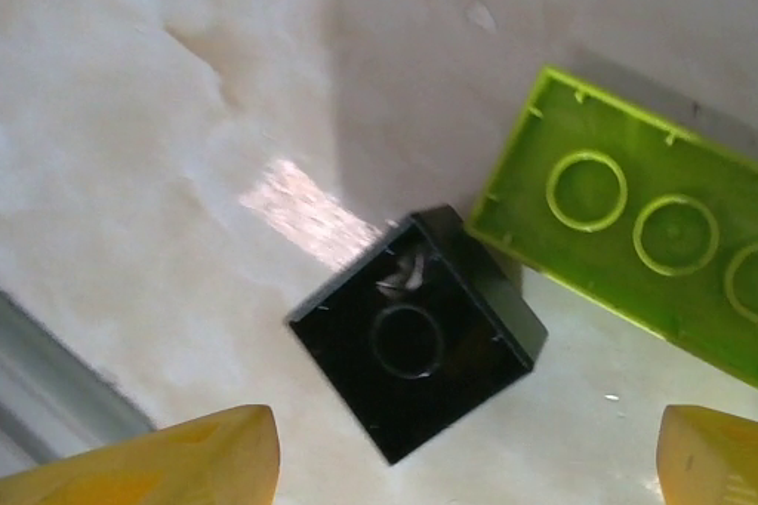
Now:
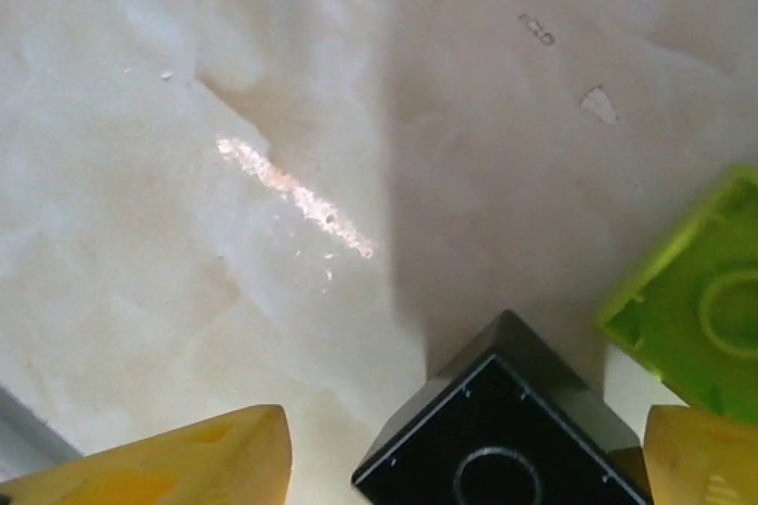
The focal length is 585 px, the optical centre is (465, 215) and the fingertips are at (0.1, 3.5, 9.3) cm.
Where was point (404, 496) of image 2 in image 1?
[331, 344]
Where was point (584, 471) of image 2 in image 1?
[479, 330]
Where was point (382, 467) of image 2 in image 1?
[314, 312]
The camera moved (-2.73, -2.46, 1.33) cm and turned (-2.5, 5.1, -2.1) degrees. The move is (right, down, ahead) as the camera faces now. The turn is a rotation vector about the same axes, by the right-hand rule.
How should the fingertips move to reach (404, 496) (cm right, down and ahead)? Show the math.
Same point in image 1: (331, 344)
Lens distortion: small
With the camera's turn undone = (331, 344) rotated by (2.5, -5.1, 2.1) degrees = (272, 314)
Parallax in y = 314 - 496 = -182 px
Pixels from centre = 314 - 215 = 99 px
Depth = (focal length * move down - pixels from centre * move ahead) / parallax = (585 * (-2.46) - 99 * 1.33) / (-182) = (-1439.1 - 131.67) / (-182) = -1570.77 / (-182) = 8.6 cm
Right of the camera = (x - centre x) * depth / focal length = (404 - 465) * 8.6 / 585 = -0.9 cm
Down from the camera = (y - centre y) * depth / focal length = (496 - 215) * 8.6 / 585 = 4.1 cm
From the fingertips = (right, down, depth) - fingertips = (-0.9, 4.1, 8.6) - (0.1, 3.5, 9.3) = (-1.0, 0.6, -0.7) cm
Between the fingers? yes
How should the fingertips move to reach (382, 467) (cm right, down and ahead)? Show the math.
Same point in image 1: (314, 312)
Lens distortion: small
With the camera's turn undone = (314, 312) rotated by (2.5, -5.1, 2.1) degrees = (255, 282)
Parallax in y = 282 - 467 = -185 px
Pixels from centre = 282 - 215 = 67 px
Depth = (focal length * move down - pixels from centre * move ahead) / parallax = (585 * (-2.46) - 67 * 1.33) / (-185) = (-1439.1 - 89.11) / (-185) = -1528.21 / (-185) = 8.3 cm
Right of the camera = (x - centre x) * depth / focal length = (382 - 465) * 8.3 / 585 = -1.2 cm
Down from the camera = (y - centre y) * depth / focal length = (467 - 215) * 8.3 / 585 = 3.6 cm
From the fingertips = (right, down, depth) - fingertips = (-1.2, 3.6, 8.3) - (0.1, 3.5, 9.3) = (-1.3, 0.1, -1.0) cm
Between the fingers? yes
